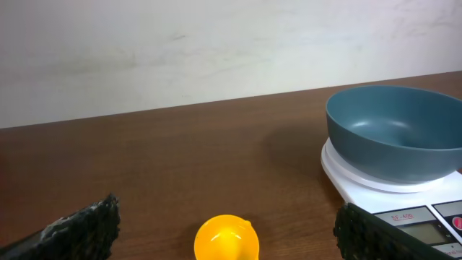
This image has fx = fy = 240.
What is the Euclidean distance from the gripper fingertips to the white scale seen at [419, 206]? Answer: 27.5 cm
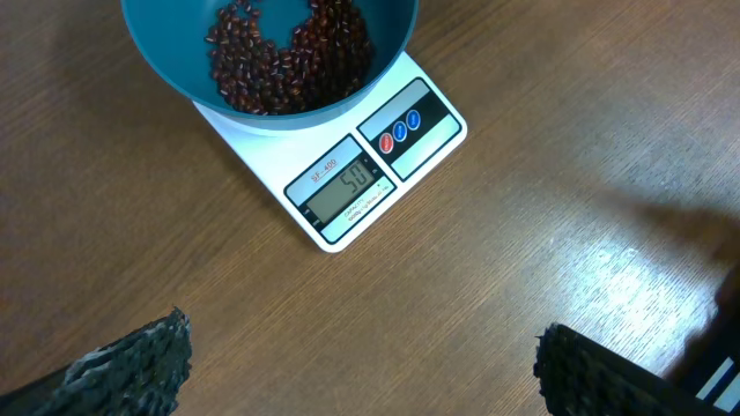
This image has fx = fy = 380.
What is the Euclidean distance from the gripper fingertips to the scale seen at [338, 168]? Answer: 20.2 cm
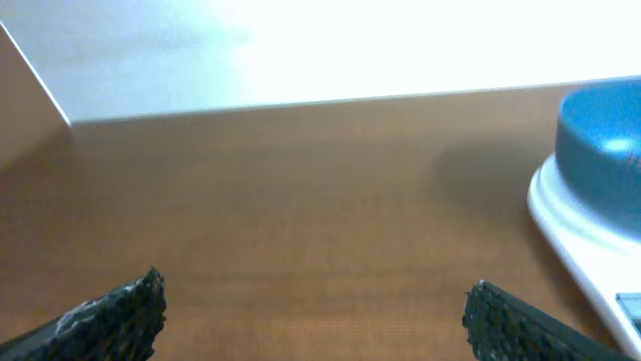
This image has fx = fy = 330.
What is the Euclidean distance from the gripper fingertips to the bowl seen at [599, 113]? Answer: 33.8 cm
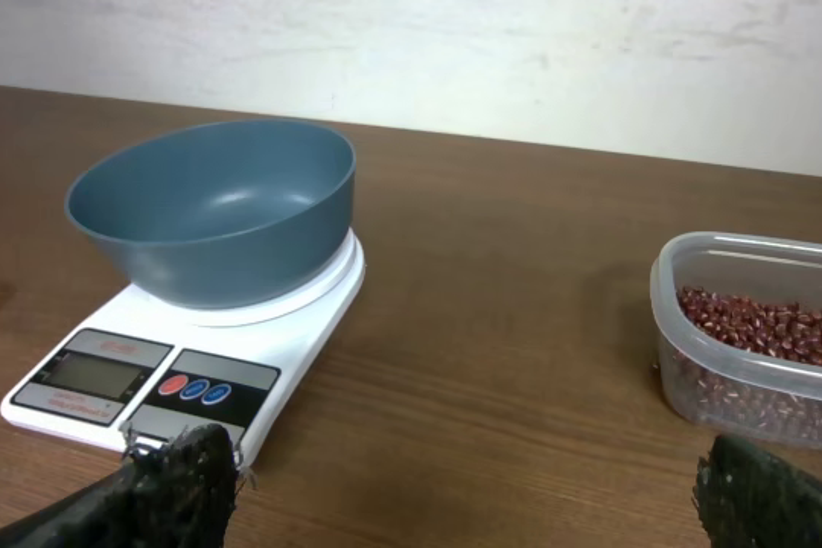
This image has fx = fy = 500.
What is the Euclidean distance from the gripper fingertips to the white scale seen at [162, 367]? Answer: 26.9 cm
